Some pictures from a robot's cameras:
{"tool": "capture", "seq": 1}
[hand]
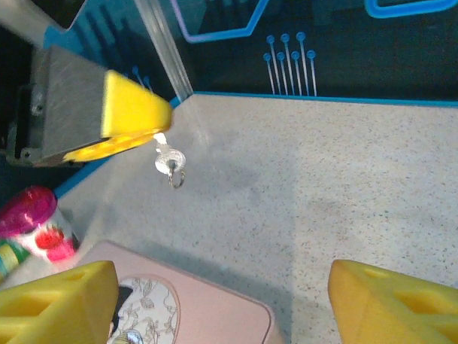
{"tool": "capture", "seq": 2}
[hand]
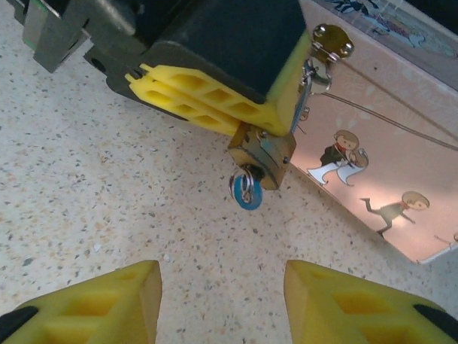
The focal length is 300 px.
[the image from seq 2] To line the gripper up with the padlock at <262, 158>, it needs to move 16 millimetres right.
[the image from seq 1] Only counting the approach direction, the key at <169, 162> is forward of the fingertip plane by 89 millimetres.
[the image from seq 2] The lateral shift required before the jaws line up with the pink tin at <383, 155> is 90 millimetres right.
